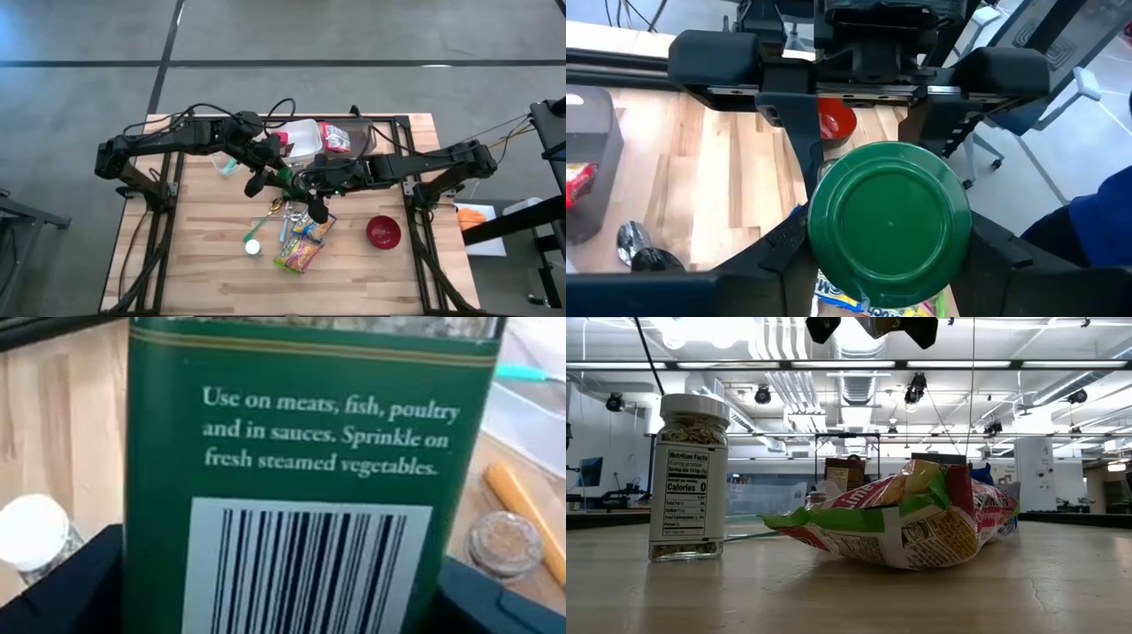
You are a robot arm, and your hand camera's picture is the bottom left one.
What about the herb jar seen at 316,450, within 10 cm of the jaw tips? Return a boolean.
True
